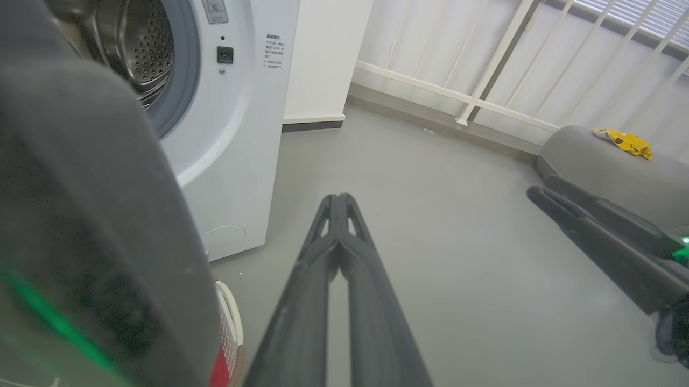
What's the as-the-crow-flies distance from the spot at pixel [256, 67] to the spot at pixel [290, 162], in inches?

~25.8 in

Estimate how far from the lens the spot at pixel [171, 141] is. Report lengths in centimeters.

~40.9 cm

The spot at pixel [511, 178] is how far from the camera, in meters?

~1.424 m

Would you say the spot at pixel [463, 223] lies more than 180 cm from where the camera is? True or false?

False

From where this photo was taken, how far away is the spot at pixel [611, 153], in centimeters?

~115.9 cm

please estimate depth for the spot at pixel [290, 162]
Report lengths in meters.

~1.038 m

